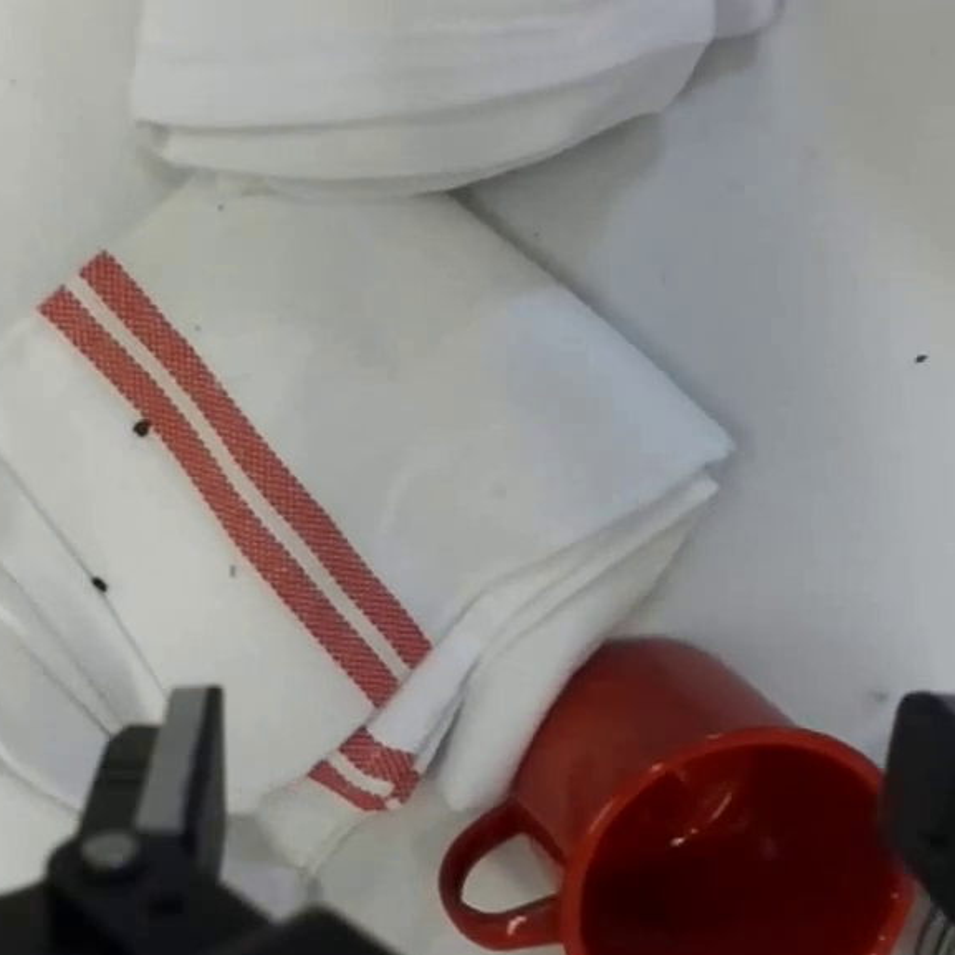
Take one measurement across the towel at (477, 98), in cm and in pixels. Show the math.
Actual span ≈ 13.4 cm
Edges: (131, 98), (674, 98)
Apparent span = 674 − 131 = 543 px
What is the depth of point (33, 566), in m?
0.33
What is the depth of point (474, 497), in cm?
33.0
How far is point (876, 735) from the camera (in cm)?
39.0
